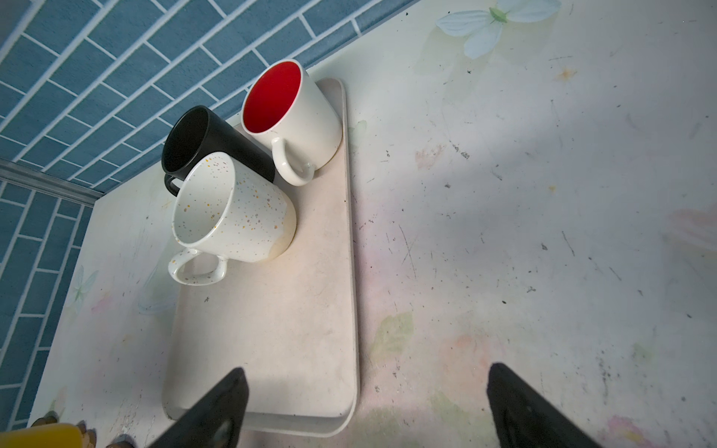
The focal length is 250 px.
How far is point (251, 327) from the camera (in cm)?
29.0
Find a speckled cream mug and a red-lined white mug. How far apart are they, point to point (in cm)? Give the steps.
Speckled cream mug: pixel (235, 215), depth ≈ 22.2 cm
Red-lined white mug: pixel (289, 117), depth ≈ 24.0 cm
Offset across the image ≈ 9.9 cm
Depth offset = 24.0 − 22.2 = 1.8 cm
Total distance = √(offset across the image² + depth offset²) = √(9.9² + 1.8²) = 10.1 cm
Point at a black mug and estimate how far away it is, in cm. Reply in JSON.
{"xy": [207, 136], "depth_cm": 26.9}
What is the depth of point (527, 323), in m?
0.183
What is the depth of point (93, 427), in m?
0.371
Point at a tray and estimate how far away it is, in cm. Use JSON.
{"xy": [272, 321], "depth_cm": 27.9}
